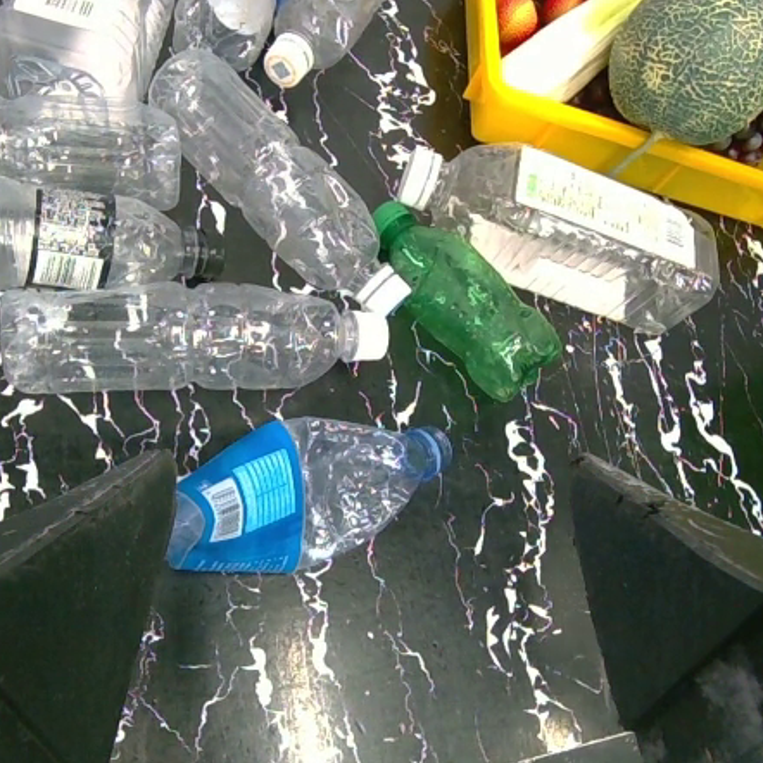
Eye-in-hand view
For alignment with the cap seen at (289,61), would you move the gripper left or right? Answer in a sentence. To grasp the cap seen at (289,61), the jaws have to slide left.
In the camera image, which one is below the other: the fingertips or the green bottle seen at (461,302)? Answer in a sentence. The fingertips appear below the green bottle seen at (461,302) in the camera image.
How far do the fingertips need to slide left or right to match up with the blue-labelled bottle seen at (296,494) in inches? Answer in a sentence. The side offset from the fingertips to the blue-labelled bottle seen at (296,494) works out to 1.6 inches left.
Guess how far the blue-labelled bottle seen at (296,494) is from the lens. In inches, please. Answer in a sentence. The depth of the blue-labelled bottle seen at (296,494) is 13.6 inches.
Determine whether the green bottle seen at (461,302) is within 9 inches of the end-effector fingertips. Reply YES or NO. NO.
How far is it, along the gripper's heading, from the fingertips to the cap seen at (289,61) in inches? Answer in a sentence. For the fingertips to be even with the cap seen at (289,61), the arm must advance 15.8 inches.
